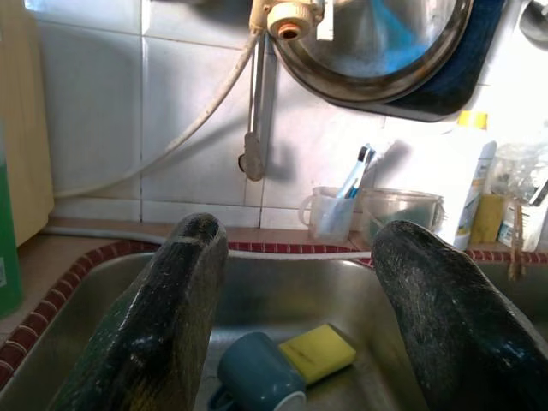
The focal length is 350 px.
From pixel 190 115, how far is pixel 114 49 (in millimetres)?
131

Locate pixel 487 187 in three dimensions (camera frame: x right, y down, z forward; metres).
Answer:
(0.377, -0.031, 0.613)

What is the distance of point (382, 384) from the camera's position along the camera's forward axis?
454 millimetres

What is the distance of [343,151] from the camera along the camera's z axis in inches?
22.33

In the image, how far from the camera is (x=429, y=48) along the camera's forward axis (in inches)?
17.51

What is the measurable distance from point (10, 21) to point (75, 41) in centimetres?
10.7

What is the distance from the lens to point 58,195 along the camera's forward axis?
19.60 inches

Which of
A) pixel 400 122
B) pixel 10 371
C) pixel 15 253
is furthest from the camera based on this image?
pixel 400 122

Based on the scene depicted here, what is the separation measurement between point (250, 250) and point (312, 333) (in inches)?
6.36

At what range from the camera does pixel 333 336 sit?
1.708 feet

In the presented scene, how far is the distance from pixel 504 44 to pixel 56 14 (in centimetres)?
67.2

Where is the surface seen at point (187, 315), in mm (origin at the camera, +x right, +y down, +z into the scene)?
(-17, 21, 65)

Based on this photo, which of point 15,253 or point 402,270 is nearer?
point 402,270

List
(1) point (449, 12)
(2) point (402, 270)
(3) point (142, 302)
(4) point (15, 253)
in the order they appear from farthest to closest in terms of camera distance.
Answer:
(1) point (449, 12) → (4) point (15, 253) → (2) point (402, 270) → (3) point (142, 302)

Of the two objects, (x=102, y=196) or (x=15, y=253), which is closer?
(x=15, y=253)

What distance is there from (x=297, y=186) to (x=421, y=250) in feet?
1.614

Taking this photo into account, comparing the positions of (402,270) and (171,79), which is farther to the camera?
(171,79)

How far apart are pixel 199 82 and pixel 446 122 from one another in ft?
1.330

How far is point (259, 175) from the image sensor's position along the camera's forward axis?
0.480 meters

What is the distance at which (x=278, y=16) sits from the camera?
1.005 feet

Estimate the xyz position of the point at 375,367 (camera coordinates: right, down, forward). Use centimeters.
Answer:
(13.7, 22.6, 47.6)

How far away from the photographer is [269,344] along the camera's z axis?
0.442 metres

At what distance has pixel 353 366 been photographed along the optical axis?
497mm
